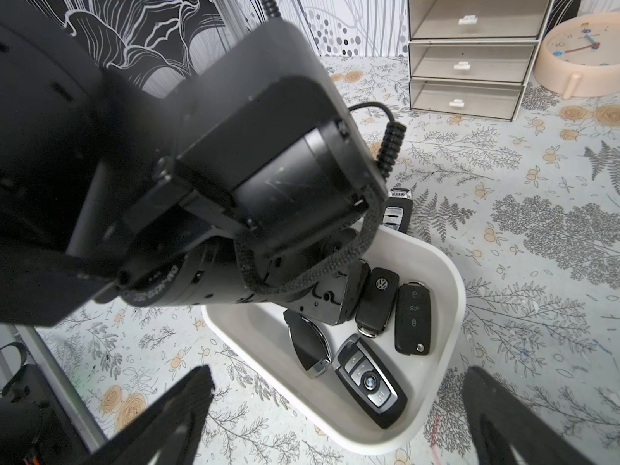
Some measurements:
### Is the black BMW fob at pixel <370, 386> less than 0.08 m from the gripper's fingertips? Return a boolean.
False

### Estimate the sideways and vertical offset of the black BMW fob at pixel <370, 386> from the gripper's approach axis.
Right by 0.029 m; down by 0.133 m

